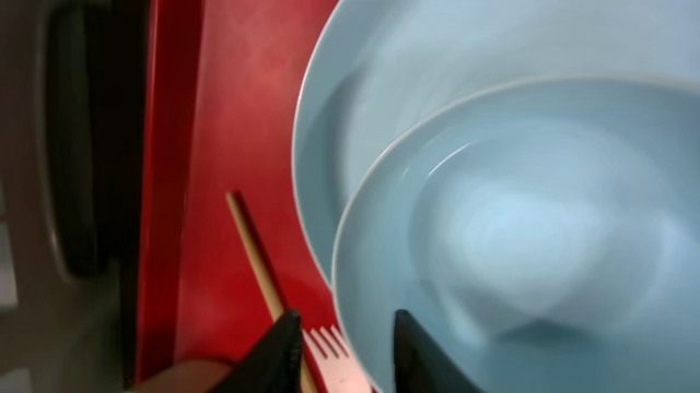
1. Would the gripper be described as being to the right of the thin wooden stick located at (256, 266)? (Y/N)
Y.
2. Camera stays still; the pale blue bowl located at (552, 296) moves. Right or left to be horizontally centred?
Left.
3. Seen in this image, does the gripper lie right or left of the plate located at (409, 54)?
Left.
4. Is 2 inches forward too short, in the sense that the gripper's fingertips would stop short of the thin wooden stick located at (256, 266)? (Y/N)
Y.
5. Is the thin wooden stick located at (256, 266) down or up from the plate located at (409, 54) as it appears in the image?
Down.
